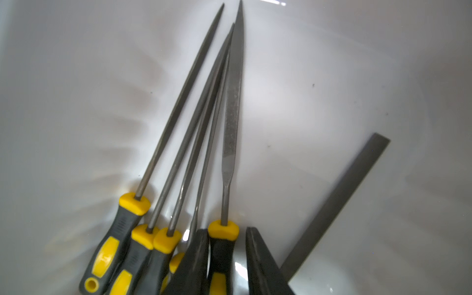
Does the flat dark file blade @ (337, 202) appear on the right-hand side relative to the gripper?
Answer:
yes
